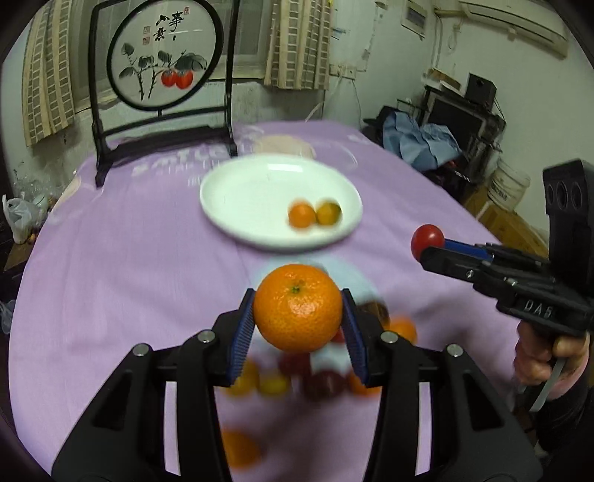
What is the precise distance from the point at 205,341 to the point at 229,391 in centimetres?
12.9

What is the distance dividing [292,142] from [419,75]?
1461 mm

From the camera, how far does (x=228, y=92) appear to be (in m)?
0.446

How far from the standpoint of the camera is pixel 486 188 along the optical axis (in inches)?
40.41

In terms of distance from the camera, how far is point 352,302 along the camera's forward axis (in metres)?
0.103

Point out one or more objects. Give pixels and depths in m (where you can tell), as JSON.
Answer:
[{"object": "black stand", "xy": [163, 85], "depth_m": 0.362}, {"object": "white plate", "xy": [241, 200], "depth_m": 0.363}, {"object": "small orange", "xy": [240, 449]}]

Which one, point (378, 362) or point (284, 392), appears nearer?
point (378, 362)

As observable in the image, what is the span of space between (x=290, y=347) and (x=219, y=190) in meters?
0.319

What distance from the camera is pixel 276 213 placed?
348mm

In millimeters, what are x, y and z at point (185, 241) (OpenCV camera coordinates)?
(-153, 8, 286)

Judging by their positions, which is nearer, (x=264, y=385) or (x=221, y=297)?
(x=264, y=385)

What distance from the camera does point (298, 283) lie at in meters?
0.100

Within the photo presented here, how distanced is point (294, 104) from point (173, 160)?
36.39 inches

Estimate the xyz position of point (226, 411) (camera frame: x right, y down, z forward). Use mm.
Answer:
(-61, 152, 147)

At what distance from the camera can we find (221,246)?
0.289m

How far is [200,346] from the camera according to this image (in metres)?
0.067

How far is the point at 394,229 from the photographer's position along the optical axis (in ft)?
1.165

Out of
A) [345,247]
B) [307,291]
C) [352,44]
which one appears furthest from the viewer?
[352,44]
